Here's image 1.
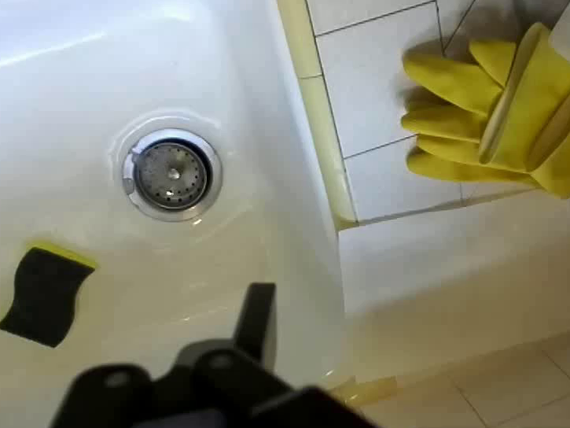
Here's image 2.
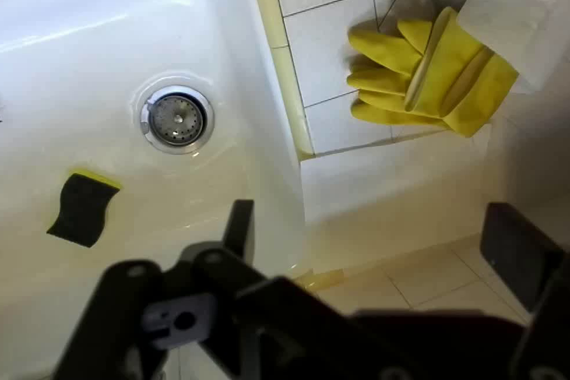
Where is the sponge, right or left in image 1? left
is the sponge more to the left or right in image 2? left
